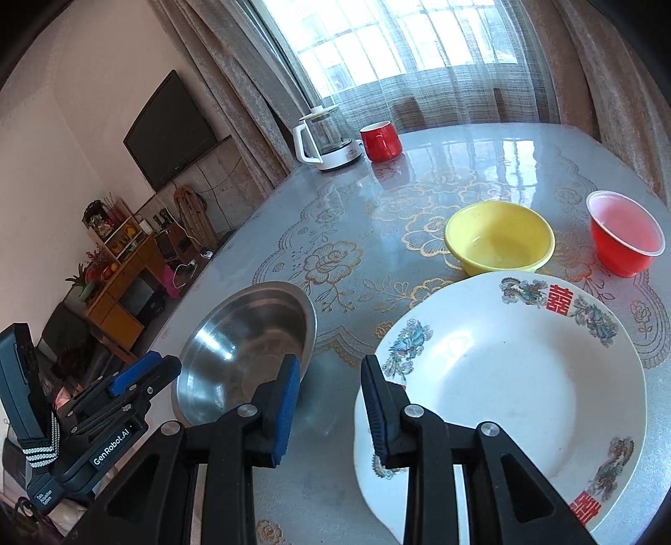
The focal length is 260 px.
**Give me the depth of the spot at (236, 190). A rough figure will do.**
151 cm.

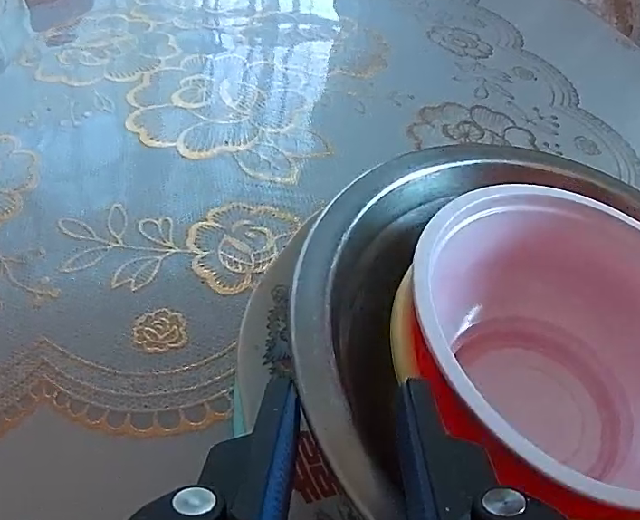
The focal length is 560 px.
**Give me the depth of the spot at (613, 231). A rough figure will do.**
17 cm.

